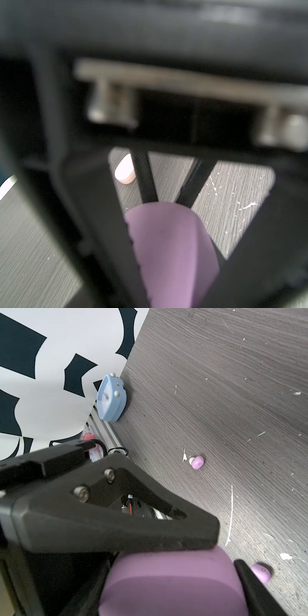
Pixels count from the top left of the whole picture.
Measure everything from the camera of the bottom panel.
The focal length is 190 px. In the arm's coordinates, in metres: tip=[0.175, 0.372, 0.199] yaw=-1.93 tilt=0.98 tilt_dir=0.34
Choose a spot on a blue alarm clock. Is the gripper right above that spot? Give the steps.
Blue alarm clock: pixel (110, 399)
Going straight down, the gripper lands at: (280, 532)
Offset right in the picture ≈ -0.314 m
Offset up in the picture ≈ 0.255 m
Picture right, in the arm's axes = (cos(yaw), sin(yaw)) = (cos(-1.93), sin(-1.93)) = (-0.352, -0.936)
Picture up, in the arm's axes = (-sin(yaw), cos(yaw)) = (0.936, -0.352)
Move = offset right × picture right + offset up × picture up = -0.314 × (-0.352, -0.936) + 0.255 × (0.936, -0.352) = (0.349, 0.204) m
Goal = tip + move = (0.175, 0.372) + (0.349, 0.204) = (0.524, 0.576) m
Distance to move = √(0.349² + 0.204²) = 0.404 m
Lined up (within 0.02 m)? 0.404 ≥ 0.02, so no
